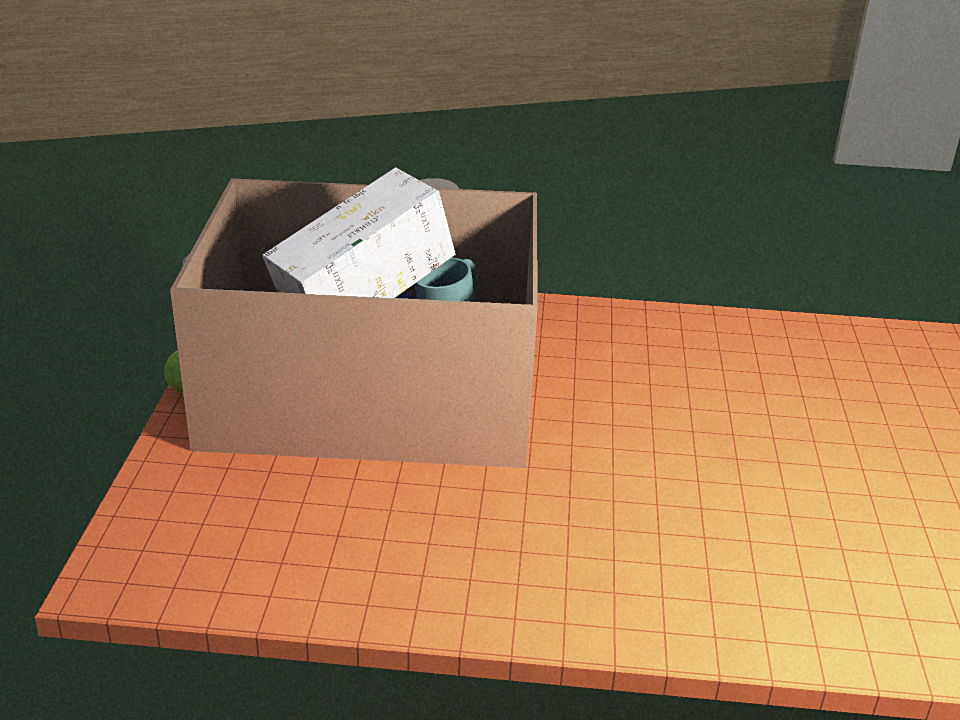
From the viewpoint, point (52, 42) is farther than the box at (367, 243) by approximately 2.57 metres.
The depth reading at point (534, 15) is 4.31 metres.
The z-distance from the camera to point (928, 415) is 1.49 metres.
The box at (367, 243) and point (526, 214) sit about 0.29 metres from each other.
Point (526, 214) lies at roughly 1.51 metres from the camera.
